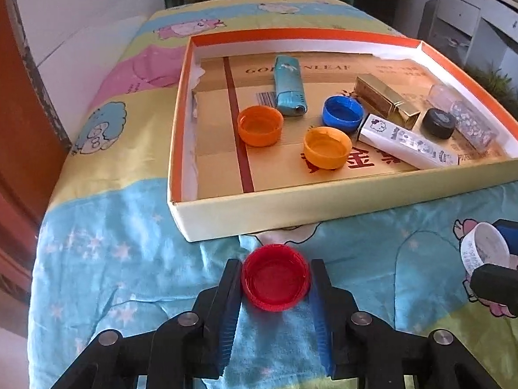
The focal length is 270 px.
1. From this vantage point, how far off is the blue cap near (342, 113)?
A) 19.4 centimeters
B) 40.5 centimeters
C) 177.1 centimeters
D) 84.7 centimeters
A
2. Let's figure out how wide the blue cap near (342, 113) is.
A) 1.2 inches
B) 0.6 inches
A
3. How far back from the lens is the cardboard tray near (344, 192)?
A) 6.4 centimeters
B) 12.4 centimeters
B
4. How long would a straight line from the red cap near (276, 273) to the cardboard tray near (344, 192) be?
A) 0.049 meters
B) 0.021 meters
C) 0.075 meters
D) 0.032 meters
A
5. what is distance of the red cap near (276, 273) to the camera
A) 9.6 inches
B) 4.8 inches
B
